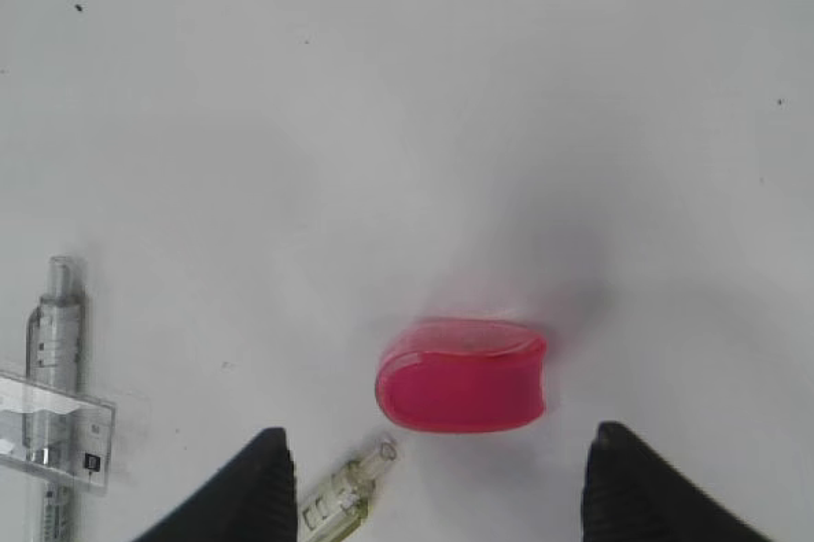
What direction, left or right, puts the gripper in line with the ruler at (55, 427)? Use a full sentence. -> The lateral correction needed for the ruler at (55, 427) is to the left.
what's the side-to-side gap from the fingers to the pink pencil sharpener at (463, 375)
Answer in millimetres. Use a full sentence. -> The lateral offset of the pink pencil sharpener at (463, 375) from the gripper fingertips is 7 millimeters to the right.
How much more forward travel do the fingers need to be level with the ruler at (55, 427) in millimetres? Use a full sentence. -> Along the gripper's pointing direction, the ruler at (55, 427) lies ahead of the fingertips by 66 millimeters.
What's the remaining forward stroke to the pink pencil sharpener at (463, 375) in millimetres? Use a full sentence. -> Along the tool axis, the pink pencil sharpener at (463, 375) sits beyond the tool tip by 29 millimeters.
